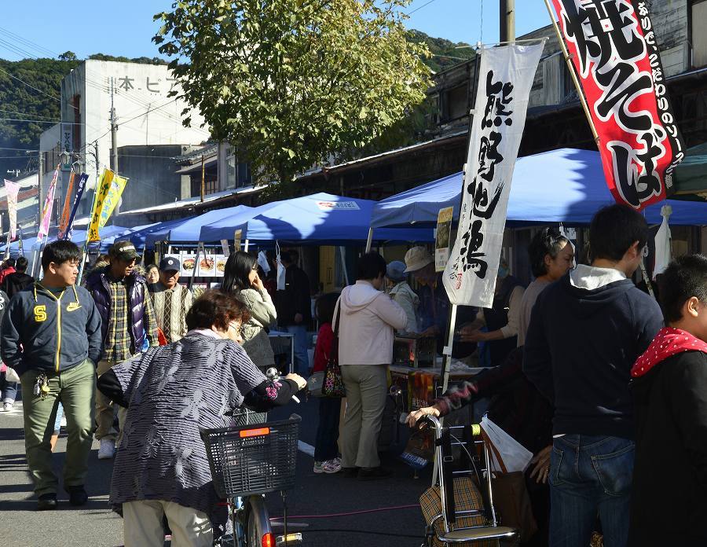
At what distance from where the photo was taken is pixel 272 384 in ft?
14.0

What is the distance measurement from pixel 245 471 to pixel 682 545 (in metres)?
1.88

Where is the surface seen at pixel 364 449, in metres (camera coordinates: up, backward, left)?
(-1.55, -7.47, -0.09)

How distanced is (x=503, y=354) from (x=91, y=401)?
3.85 m

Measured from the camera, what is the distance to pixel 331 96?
15508 mm

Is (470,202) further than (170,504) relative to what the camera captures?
Yes

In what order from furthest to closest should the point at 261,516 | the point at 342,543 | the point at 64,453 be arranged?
the point at 64,453 > the point at 342,543 > the point at 261,516

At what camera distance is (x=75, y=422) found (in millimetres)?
6746

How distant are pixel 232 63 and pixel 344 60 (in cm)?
205

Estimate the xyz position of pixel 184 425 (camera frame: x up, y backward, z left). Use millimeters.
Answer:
(-713, -3994, 794)

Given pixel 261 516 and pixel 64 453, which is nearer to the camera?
pixel 261 516

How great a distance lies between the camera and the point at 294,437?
3.86 meters

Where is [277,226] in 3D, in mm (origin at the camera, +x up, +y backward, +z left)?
(678, -12344, 1099)

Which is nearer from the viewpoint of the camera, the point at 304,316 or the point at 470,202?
the point at 470,202

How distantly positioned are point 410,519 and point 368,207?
7.53 metres

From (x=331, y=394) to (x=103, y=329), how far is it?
2405 mm

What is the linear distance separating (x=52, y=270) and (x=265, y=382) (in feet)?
10.7

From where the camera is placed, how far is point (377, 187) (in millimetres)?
19094

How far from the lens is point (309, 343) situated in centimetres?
1409

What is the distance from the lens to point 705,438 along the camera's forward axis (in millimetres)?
2504

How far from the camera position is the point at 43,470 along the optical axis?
22.1 feet

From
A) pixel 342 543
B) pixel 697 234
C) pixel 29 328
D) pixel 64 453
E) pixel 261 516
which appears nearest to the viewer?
pixel 261 516

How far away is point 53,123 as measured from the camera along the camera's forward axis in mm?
69812
